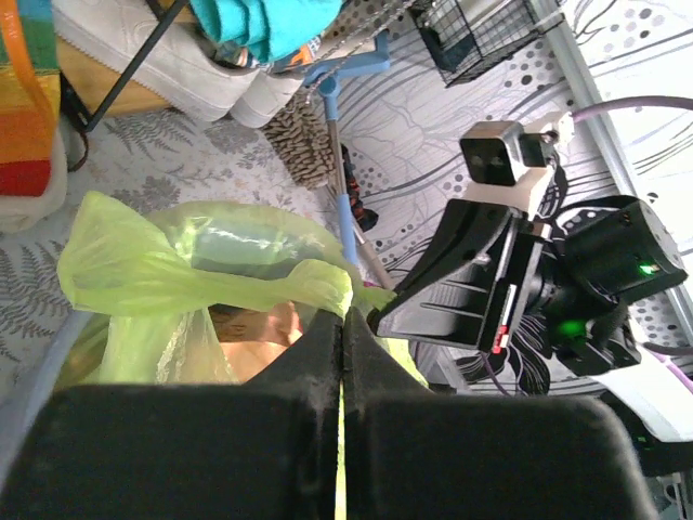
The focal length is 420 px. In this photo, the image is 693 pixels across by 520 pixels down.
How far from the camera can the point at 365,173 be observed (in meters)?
0.908

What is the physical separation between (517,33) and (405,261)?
0.481 meters

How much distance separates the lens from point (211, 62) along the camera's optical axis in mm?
521

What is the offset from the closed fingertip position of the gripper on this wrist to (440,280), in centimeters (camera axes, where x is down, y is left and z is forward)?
(-0.8, -5.6, 9.3)

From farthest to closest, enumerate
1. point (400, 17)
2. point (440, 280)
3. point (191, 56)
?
point (400, 17) → point (191, 56) → point (440, 280)

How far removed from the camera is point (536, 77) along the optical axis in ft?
2.222

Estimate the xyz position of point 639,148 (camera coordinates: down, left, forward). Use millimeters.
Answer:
(-184, -458, 647)

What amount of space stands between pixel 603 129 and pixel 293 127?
50.6 centimetres

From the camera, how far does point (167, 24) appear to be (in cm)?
38.3

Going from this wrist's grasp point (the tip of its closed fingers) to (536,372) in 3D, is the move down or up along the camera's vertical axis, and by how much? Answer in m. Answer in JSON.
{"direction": "down", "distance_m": 0.209}

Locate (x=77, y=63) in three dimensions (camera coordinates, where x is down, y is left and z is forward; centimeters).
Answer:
(-23.9, 31.5, 48.7)

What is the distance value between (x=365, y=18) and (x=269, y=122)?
23.0cm

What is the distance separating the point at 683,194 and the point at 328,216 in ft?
1.904

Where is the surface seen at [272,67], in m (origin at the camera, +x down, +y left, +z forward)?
(-0.228, 0.084, 0.478)

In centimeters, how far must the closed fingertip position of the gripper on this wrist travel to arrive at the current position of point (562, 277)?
20.3

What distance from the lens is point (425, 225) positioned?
0.886 m

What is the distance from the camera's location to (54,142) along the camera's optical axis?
17.07 inches

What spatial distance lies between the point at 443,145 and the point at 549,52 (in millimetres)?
225

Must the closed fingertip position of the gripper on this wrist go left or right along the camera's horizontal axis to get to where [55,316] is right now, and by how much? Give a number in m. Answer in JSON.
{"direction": "left", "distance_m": 0.287}

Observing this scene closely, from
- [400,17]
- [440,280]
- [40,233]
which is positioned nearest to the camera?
[440,280]

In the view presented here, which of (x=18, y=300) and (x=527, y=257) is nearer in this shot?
(x=527, y=257)

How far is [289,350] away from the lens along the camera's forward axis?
9.8 centimetres

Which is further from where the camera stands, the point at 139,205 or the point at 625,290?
the point at 139,205

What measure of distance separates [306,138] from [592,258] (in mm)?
569

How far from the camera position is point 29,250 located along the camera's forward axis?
414 mm

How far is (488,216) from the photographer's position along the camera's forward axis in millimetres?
255

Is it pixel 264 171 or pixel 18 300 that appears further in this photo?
pixel 264 171
